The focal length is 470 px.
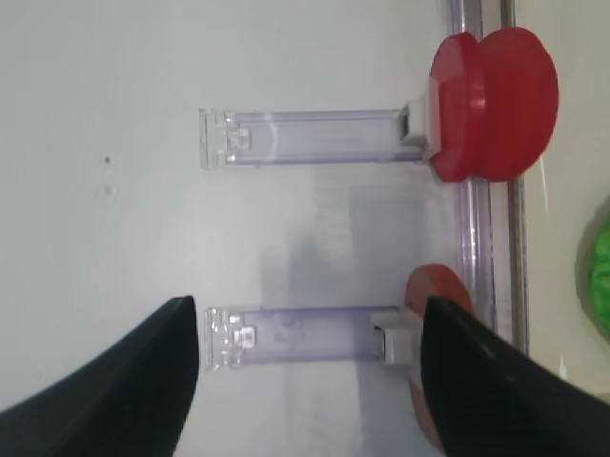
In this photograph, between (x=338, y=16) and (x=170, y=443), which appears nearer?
(x=170, y=443)

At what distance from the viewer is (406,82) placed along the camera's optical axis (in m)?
0.315

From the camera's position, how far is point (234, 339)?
303 millimetres

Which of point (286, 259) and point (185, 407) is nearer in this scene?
point (185, 407)

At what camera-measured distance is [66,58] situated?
12.20 inches

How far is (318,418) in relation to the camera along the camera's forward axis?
0.303 meters

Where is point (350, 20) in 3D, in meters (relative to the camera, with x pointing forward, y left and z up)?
(0.317, -0.030, 0.127)

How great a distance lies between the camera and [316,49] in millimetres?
315

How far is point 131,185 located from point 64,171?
0.043 m

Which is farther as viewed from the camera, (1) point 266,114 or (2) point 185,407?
(1) point 266,114

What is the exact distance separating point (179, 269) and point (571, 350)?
0.262m

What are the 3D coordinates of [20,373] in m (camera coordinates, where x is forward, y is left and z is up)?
(0.298, 0.181, -0.105)

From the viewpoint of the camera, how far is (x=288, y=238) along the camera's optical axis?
307 mm

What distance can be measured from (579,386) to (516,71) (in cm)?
21.2

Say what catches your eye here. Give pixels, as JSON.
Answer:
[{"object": "clear rack", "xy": [294, 334]}]

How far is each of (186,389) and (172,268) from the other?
0.667ft

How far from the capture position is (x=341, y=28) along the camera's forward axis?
31.6 cm

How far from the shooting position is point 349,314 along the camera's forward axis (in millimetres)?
306
